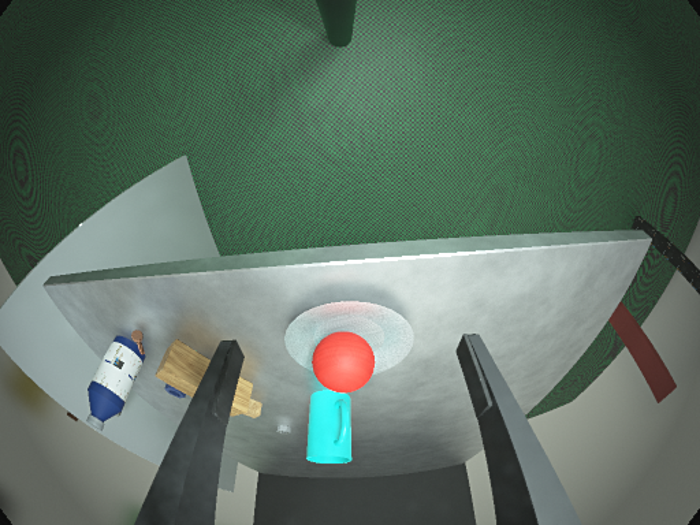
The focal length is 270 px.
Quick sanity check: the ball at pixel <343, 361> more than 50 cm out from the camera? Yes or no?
no
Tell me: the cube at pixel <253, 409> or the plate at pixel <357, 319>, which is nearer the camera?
the plate
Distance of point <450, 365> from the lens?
35.3 cm
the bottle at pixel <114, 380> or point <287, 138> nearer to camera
the bottle at pixel <114, 380>
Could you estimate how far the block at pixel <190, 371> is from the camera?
30.1 cm
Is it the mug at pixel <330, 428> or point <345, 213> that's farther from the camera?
point <345, 213>
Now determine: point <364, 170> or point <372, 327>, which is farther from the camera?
point <364, 170>
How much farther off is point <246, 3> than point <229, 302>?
36.1 cm
